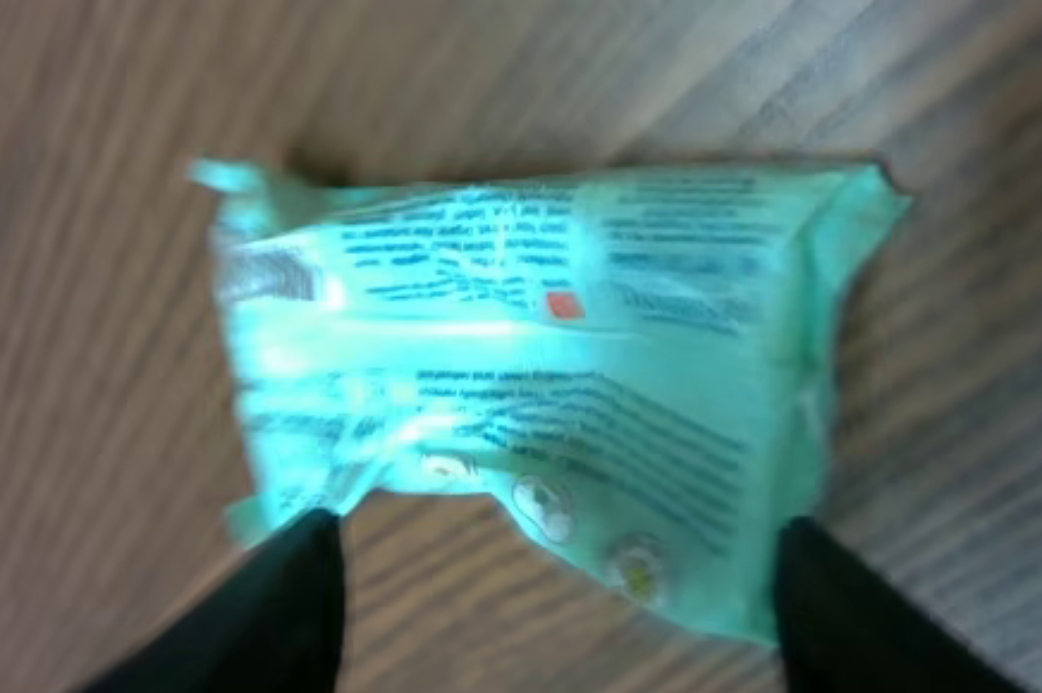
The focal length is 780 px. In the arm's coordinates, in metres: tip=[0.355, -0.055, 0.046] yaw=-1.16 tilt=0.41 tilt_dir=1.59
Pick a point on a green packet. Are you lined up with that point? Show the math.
Green packet: pixel (541, 342)
Going straight down, the gripper lands at: (651, 443)
Gap right in the image ≈ -0.019 m
Gap up in the image ≈ 0.014 m
Image right, in the arm's axes = (cos(yaw), sin(yaw)) = (cos(-1.16), sin(-1.16)) = (0.399, -0.917)
Image up, in the arm's axes = (-sin(yaw), cos(yaw)) = (0.917, 0.399)
Move = gap right × image right + gap up × image up = -0.019 × (0.399, -0.917) + 0.014 × (0.917, 0.399) = (0.005, 0.023) m
New position = tip + move = (0.355, -0.055) + (0.005, 0.023) = (0.360, -0.032) m
Distance to move = √(0.005² + 0.023²) = 0.024 m
Lined up (within 0.02 m)? 0.024 ≥ 0.02, so no
